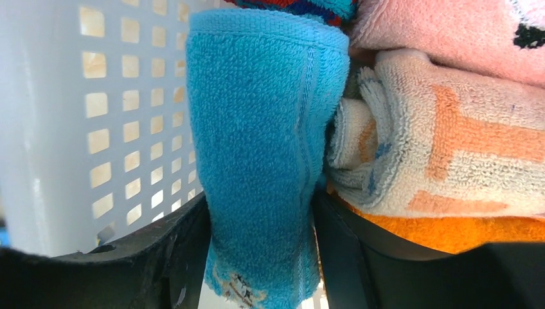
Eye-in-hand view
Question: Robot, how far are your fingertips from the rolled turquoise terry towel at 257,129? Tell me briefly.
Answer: The rolled turquoise terry towel at 257,129 is located 5.8 cm from the end effector's fingertips.

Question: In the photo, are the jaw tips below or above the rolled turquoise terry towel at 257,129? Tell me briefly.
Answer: The jaw tips appear below the rolled turquoise terry towel at 257,129 in the photo.

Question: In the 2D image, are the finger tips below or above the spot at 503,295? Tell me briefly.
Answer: In the 2D image, the finger tips are above the spot at 503,295.

